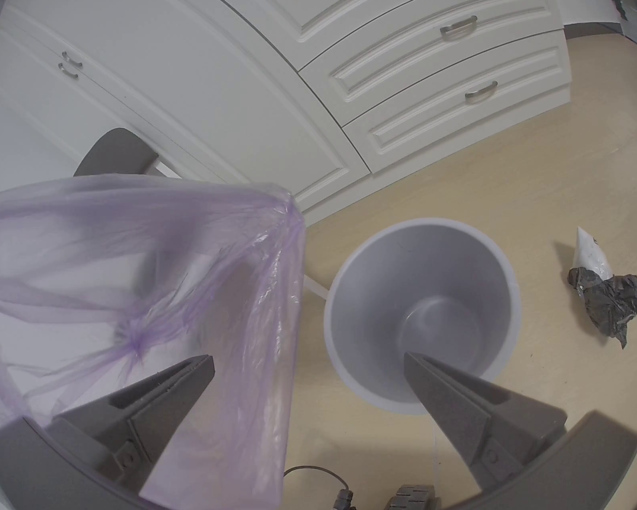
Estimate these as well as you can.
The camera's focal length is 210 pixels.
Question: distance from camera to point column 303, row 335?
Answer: Close to 581 millimetres.

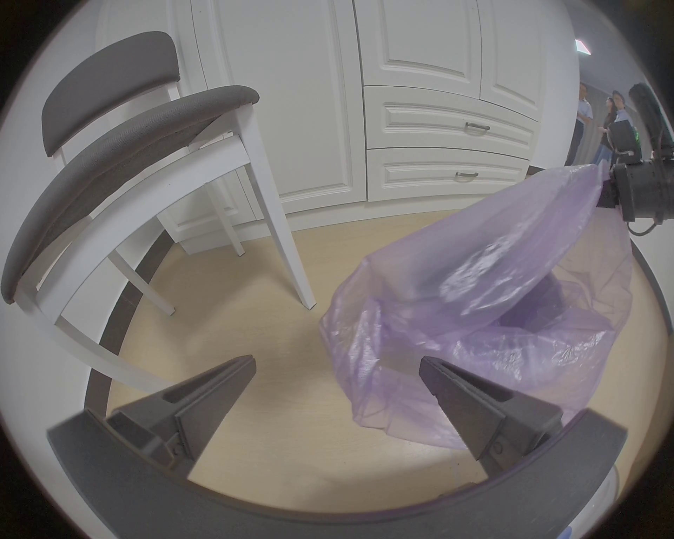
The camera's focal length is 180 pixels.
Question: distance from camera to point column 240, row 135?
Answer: Close to 167 millimetres.

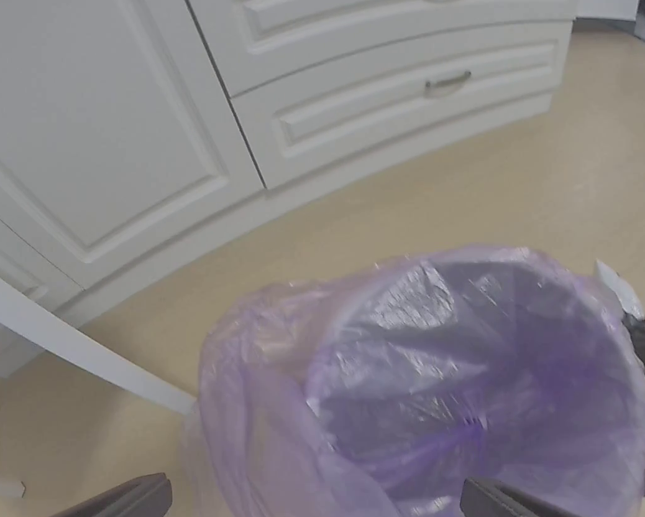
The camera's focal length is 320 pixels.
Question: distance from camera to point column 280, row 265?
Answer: Close to 583 millimetres.

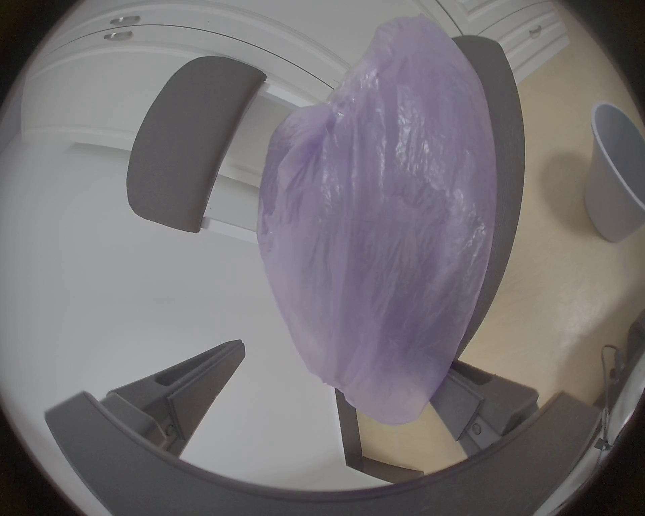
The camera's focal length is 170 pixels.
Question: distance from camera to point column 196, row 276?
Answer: Close to 516 millimetres.

